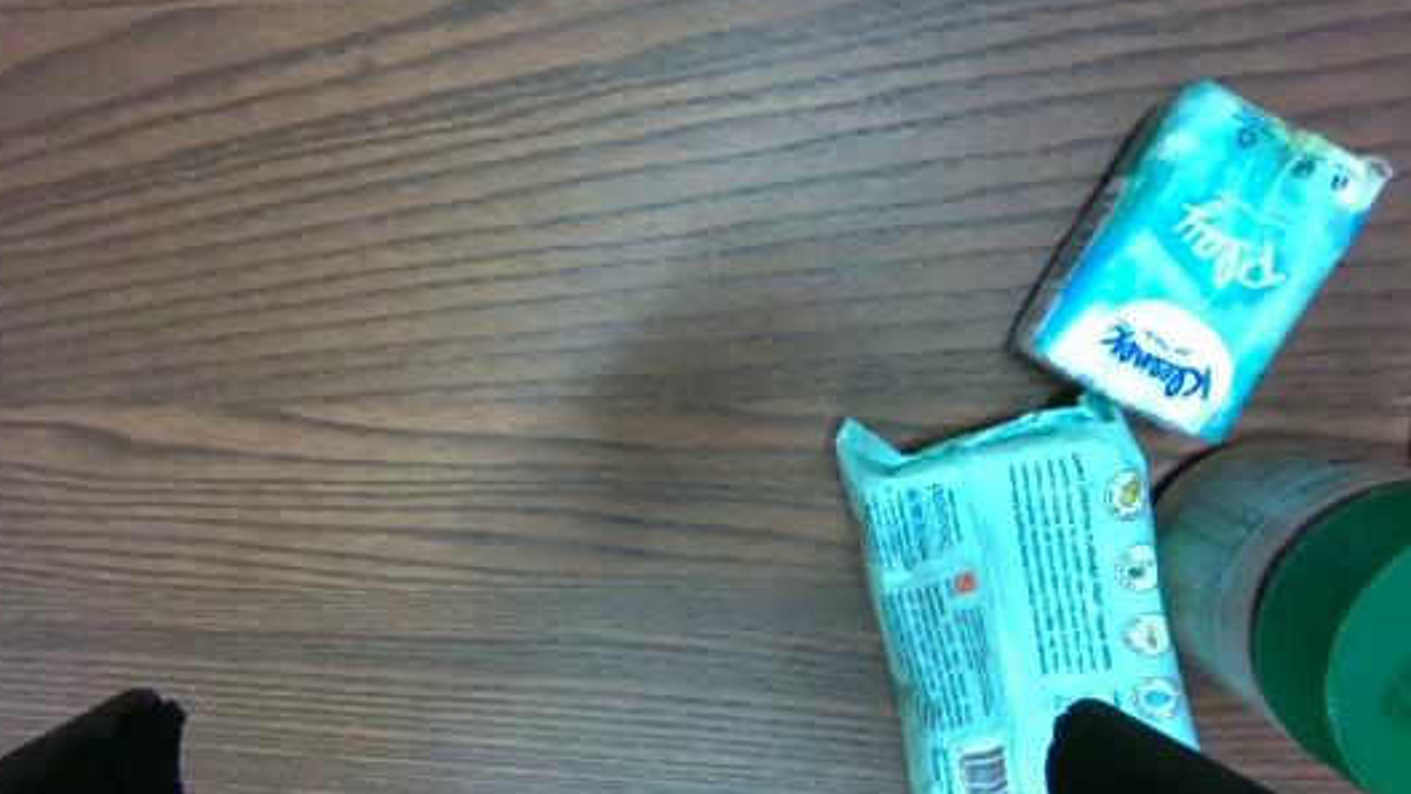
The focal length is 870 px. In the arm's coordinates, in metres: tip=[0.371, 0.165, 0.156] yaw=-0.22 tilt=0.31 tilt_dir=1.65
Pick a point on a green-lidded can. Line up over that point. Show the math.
Green-lidded can: at (1329, 557)
Spot straight below the gripper: (689, 470)
Gap right in the image ≈ 0.129 m
Gap up in the image ≈ -0.001 m
Image right, in the arm's axes = (cos(yaw), sin(yaw)) = (cos(-0.22), sin(-0.22)) = (0.976, -0.218)
Image up, in the arm's axes = (-sin(yaw), cos(yaw)) = (0.218, 0.976)
Move = gap right × image right + gap up × image up = 0.129 × (0.976, -0.218) + (-0.001) × (0.218, 0.976) = (0.126, -0.029) m
Goal = tip + move = (0.371, 0.165) + (0.126, -0.029) = (0.497, 0.136) m
Length of the move = √(0.126² + (-0.029)²) = 0.129 m
Lined up already (within 0.02 m)? 0.129 ≥ 0.02, so no
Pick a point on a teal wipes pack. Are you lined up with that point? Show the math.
Teal wipes pack: at (1003, 517)
Spot straight below the gripper: (689, 470)
Gap right in the image ≈ 0.081 m
Gap up in the image ≈ -0.004 m
Image right, in the arm's axes = (cos(yaw), sin(yaw)) = (cos(-0.22), sin(-0.22)) = (0.976, -0.218)
Image up, in the arm's axes = (-sin(yaw), cos(yaw)) = (0.218, 0.976)
Move = gap right × image right + gap up × image up = 0.081 × (0.976, -0.218) + (-0.004) × (0.218, 0.976) = (0.078, -0.022) m
Goal = tip + move = (0.371, 0.165) + (0.078, -0.022) = (0.449, 0.143) m
Length of the move = √(0.078² + (-0.022)²) = 0.081 m
Lined up (within 0.02 m)? 0.081 ≥ 0.02, so no
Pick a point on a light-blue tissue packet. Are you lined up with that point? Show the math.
Light-blue tissue packet: at (1217, 228)
Spot straight below the gripper: (689, 470)
Gap right in the image ≈ 0.125 m
Gap up in the image ≈ 0.067 m
Image right, in the arm's axes = (cos(yaw), sin(yaw)) = (cos(-0.22), sin(-0.22)) = (0.976, -0.218)
Image up, in the arm's axes = (-sin(yaw), cos(yaw)) = (0.218, 0.976)
Move = gap right × image right + gap up × image up = 0.125 × (0.976, -0.218) + 0.067 × (0.218, 0.976) = (0.137, 0.038) m
Goal = tip + move = (0.371, 0.165) + (0.137, 0.038) = (0.508, 0.203) m
Length of the move = √(0.137² + 0.038²) = 0.142 m
Lined up (within 0.02 m)? 0.142 ≥ 0.02, so no
